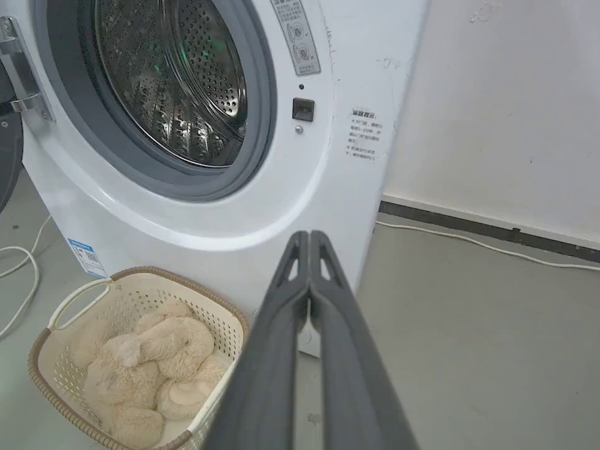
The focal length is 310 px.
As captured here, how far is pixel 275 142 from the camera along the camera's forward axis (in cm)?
35.0

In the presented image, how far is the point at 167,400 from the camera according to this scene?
48.4 cm

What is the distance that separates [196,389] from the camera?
0.51 m

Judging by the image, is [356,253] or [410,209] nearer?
[356,253]

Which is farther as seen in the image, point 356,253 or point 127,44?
point 127,44

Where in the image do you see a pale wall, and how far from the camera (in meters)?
[528, 94], 0.652 meters

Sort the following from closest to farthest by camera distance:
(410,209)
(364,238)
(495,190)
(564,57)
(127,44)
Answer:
(364,238) < (127,44) < (564,57) < (495,190) < (410,209)

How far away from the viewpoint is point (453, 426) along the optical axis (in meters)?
0.52

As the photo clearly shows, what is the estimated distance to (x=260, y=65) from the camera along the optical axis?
30.0 centimetres

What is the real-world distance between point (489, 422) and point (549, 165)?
594mm

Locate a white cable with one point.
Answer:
(497,247)

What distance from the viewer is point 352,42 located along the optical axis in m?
0.25

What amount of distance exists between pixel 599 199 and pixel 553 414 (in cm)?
52.9

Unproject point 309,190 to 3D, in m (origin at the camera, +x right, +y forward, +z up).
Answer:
(0.010, 0.358, 0.040)

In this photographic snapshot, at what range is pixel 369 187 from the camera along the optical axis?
32.0 cm

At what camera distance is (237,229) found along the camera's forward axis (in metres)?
0.46

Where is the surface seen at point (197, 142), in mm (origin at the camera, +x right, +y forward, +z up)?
(-170, 506, 138)

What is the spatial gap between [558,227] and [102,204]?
106.6cm

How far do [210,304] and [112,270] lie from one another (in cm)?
27.3

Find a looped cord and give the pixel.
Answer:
(35, 277)
